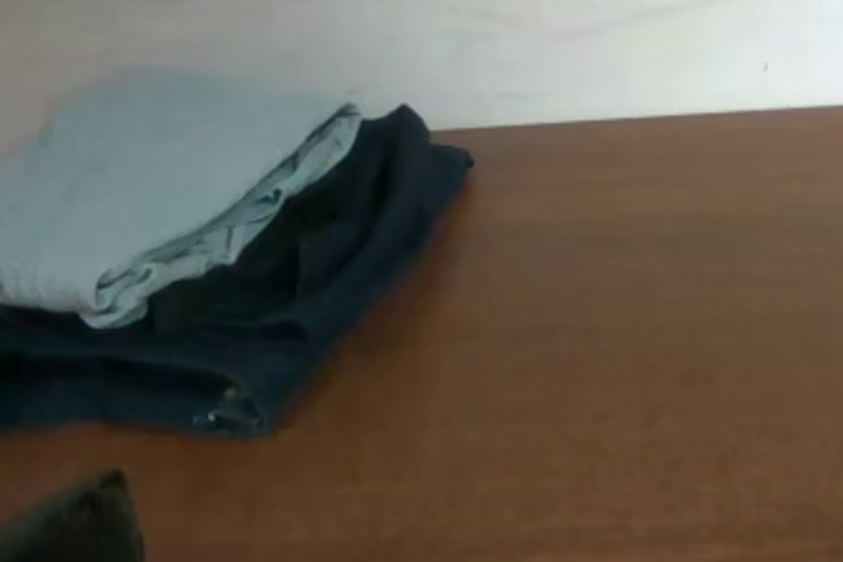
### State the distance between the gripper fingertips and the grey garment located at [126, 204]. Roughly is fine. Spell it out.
Thirty-eight centimetres.

